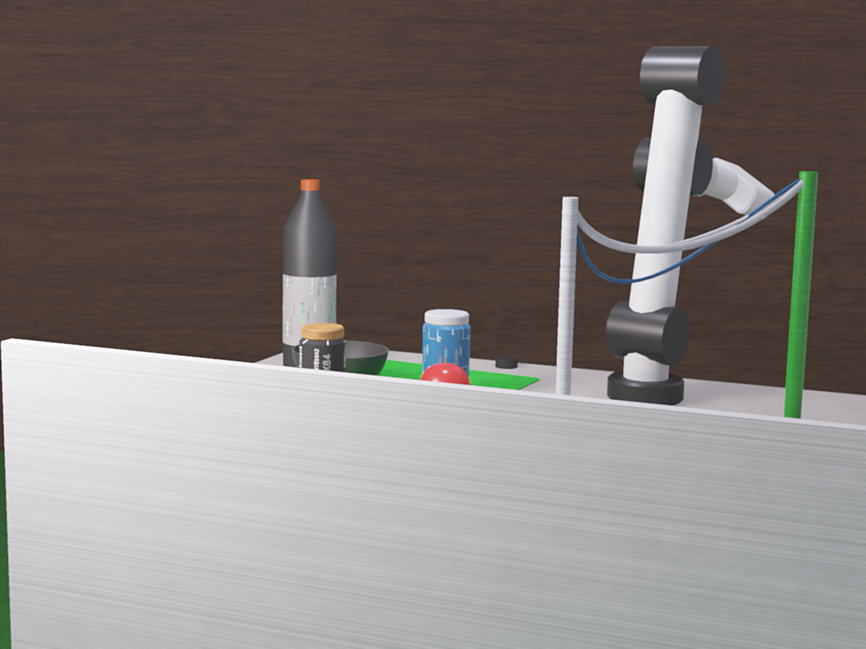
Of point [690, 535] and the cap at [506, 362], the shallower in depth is point [690, 535].
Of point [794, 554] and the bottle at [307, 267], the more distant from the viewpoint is the bottle at [307, 267].
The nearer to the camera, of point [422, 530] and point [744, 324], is point [422, 530].
